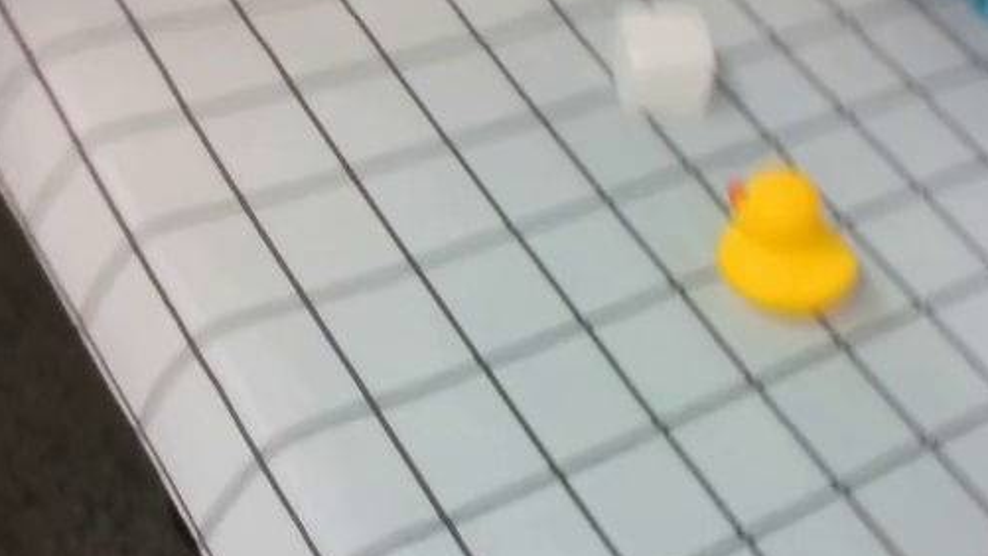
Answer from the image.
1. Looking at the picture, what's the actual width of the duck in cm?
4.1 cm
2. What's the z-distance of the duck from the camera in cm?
40.9 cm
